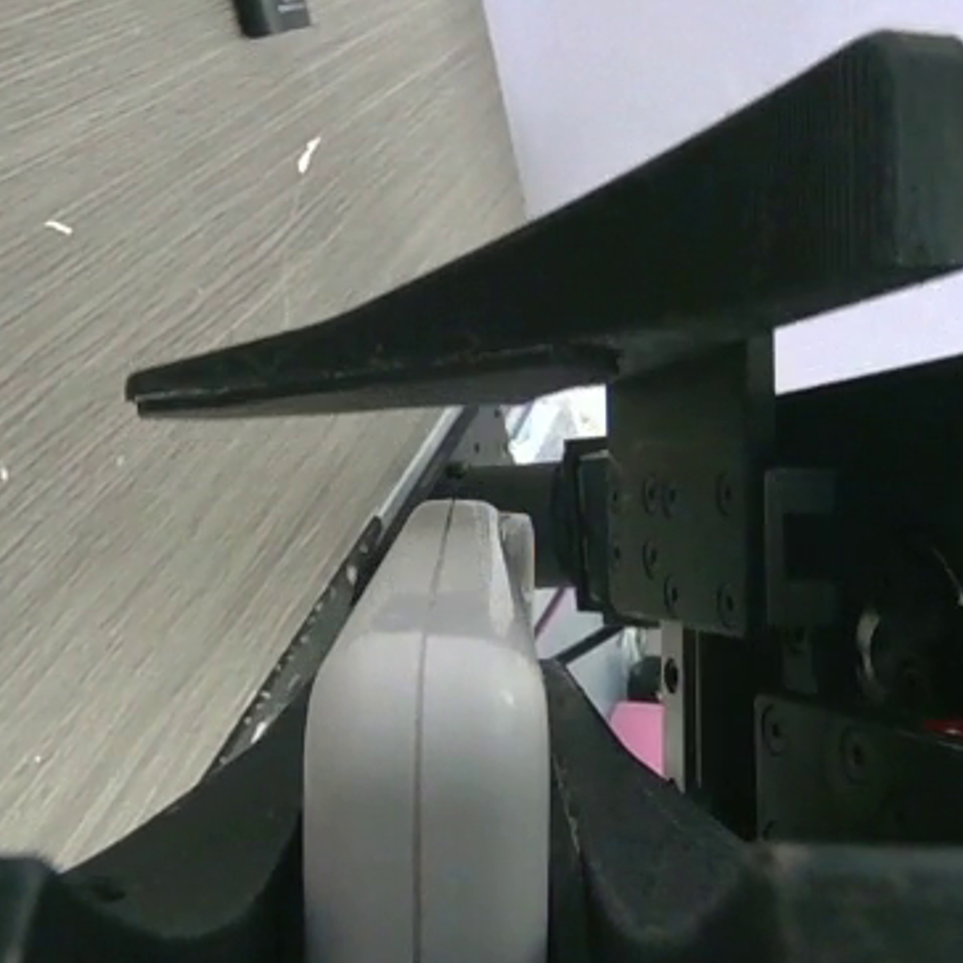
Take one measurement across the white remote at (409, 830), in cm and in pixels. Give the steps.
Real span ≈ 1.7 cm
Edge pixels: (302, 830), (548, 830)
Span in the image = 548 - 302 = 246 px
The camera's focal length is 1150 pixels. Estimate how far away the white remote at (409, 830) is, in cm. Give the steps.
Distance from the camera = focal length * real span / span in the image = 1150 * 1.7 / 246 = 7.9 cm
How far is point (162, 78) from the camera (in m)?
0.380
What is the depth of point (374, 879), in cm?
7.6
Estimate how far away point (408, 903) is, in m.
0.076
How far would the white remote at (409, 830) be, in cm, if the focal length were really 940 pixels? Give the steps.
Distance from the camera = focal length * real span / span in the image = 940 * 1.7 / 246 = 6.5 cm
